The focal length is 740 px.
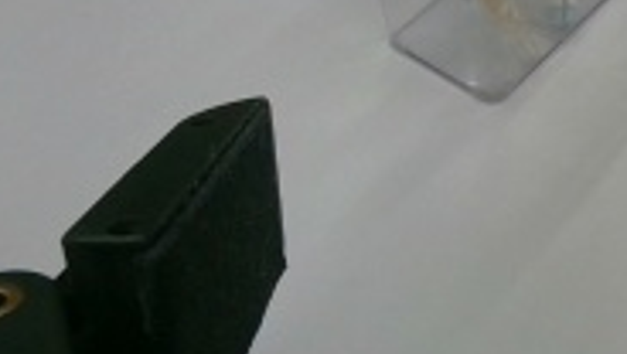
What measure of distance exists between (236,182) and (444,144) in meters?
0.187

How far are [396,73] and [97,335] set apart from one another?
0.232 meters

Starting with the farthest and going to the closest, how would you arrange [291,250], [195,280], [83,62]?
[83,62], [291,250], [195,280]

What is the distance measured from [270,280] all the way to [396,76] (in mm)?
203

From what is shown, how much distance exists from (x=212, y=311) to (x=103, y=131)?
24.3cm

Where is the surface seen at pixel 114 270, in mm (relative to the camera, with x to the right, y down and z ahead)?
(-18, 9, 76)

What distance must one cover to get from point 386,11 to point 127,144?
11.4 centimetres

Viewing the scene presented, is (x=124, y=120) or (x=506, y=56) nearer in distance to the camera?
(x=506, y=56)

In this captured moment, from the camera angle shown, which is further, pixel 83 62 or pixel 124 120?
pixel 83 62

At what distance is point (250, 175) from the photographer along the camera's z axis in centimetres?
9.8

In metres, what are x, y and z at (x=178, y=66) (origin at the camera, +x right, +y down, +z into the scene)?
(-0.054, -0.047, 0.330)

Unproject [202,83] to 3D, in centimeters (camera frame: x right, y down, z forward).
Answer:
(-4.3, -3.8, 32.0)

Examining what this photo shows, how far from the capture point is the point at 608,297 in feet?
0.720

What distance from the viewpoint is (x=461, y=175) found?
0.857 ft

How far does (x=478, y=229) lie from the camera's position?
0.809 ft

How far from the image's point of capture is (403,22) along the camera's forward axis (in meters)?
0.284

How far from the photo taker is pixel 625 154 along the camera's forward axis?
0.815 feet

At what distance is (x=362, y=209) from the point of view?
26.4 centimetres

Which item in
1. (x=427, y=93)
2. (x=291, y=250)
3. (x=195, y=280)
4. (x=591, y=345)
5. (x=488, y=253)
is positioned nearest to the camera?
(x=195, y=280)

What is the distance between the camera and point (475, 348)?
22.2 centimetres

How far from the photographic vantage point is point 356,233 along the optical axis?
0.258 meters

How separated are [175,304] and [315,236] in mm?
184

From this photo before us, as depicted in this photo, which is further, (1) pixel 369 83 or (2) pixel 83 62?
(2) pixel 83 62
